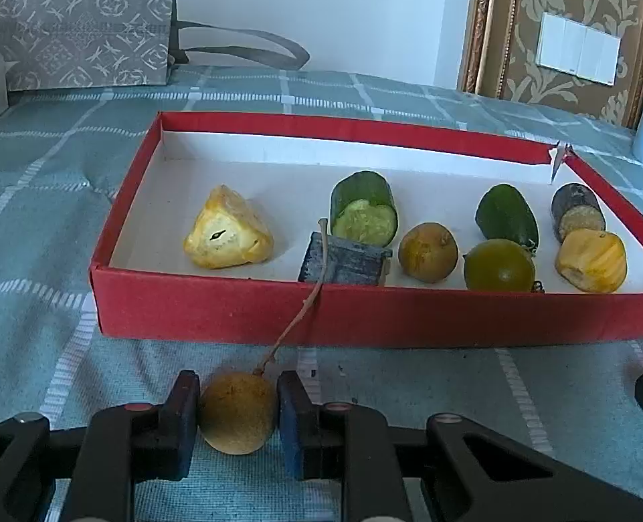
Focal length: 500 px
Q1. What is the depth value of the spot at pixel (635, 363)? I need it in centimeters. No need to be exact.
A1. approx. 22 centimeters

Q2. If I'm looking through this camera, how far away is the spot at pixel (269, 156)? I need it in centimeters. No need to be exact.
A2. approx. 33 centimeters

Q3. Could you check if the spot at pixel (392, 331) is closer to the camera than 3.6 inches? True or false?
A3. false

